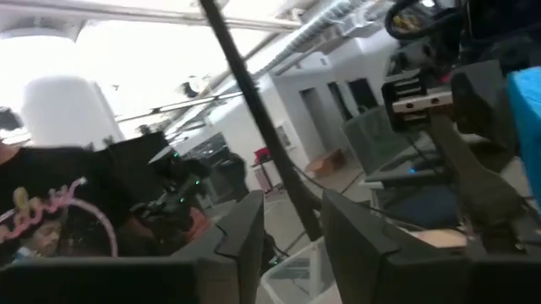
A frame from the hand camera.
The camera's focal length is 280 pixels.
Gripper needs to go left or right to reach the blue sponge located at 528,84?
Right
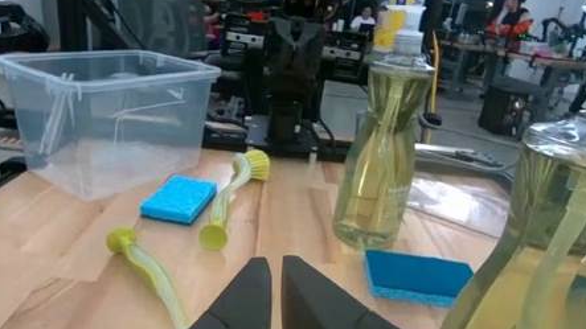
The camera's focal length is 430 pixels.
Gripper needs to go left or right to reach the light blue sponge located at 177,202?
Left
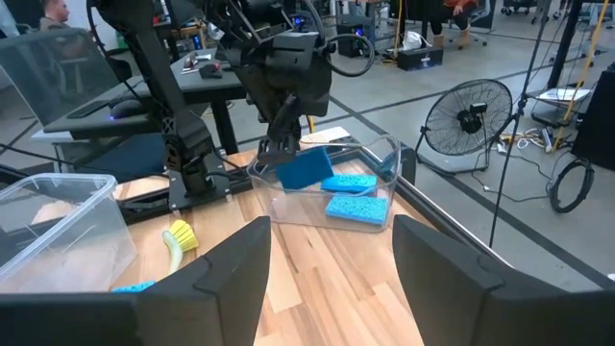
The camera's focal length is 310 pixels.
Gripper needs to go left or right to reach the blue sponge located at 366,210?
Right
